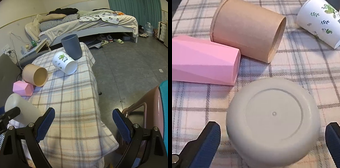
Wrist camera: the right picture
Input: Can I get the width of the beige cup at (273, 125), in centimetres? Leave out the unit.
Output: 6.5
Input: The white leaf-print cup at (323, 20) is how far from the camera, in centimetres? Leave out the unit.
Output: 25.7
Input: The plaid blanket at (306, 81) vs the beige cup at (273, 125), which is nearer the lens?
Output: beige cup
